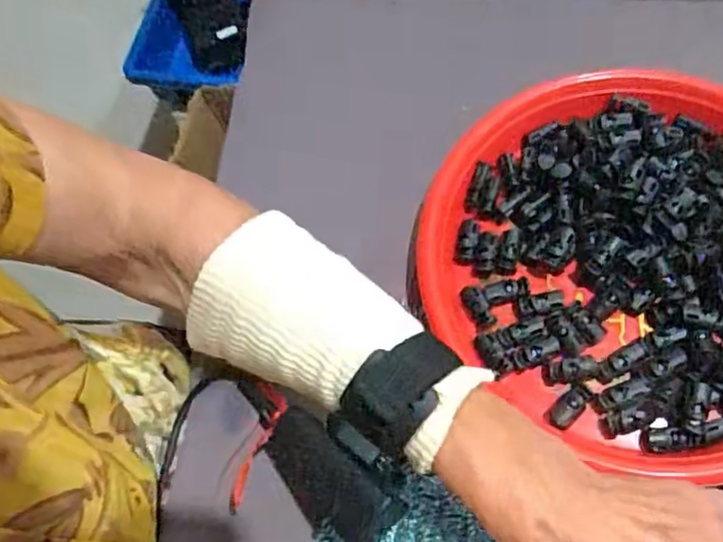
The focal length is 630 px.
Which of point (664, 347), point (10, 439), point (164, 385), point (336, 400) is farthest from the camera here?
point (164, 385)

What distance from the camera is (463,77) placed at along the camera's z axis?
1.664 feet

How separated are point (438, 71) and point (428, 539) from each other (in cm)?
35.5

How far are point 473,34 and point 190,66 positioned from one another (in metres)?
0.50

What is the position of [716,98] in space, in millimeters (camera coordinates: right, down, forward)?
(222, -108, 374)

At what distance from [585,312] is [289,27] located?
32.2cm

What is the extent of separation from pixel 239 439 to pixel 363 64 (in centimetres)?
31.4

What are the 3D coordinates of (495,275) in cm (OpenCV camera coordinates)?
(8.2, 0.3, 37.2)

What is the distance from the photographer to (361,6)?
0.49 metres

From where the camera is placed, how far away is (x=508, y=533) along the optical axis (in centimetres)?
24.5

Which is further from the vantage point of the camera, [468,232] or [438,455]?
[468,232]

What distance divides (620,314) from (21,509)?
0.29 meters

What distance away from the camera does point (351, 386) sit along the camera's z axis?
0.896 ft

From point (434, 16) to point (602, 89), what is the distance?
145 mm

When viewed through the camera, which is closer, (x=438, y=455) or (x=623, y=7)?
(x=438, y=455)

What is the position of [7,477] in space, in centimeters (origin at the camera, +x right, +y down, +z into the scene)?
(-11.7, 7.0, 23.1)

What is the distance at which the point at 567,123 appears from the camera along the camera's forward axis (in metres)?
0.40

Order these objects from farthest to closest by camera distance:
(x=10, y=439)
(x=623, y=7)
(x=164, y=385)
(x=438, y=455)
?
(x=623, y=7) → (x=164, y=385) → (x=438, y=455) → (x=10, y=439)

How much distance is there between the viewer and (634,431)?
12.78 inches

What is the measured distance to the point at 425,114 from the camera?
54.5 centimetres

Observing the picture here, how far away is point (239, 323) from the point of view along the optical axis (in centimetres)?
29.3

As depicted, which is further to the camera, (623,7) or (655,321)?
(623,7)

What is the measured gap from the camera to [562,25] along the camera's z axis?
467mm
